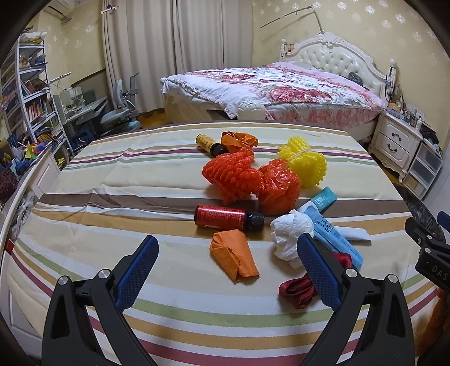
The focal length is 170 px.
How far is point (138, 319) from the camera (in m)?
0.108
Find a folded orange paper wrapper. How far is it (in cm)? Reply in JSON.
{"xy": [233, 258], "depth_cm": 14.4}
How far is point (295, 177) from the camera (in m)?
0.172
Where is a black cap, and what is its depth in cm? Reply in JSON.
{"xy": [255, 222], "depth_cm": 16.8}
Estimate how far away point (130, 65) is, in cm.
172.2
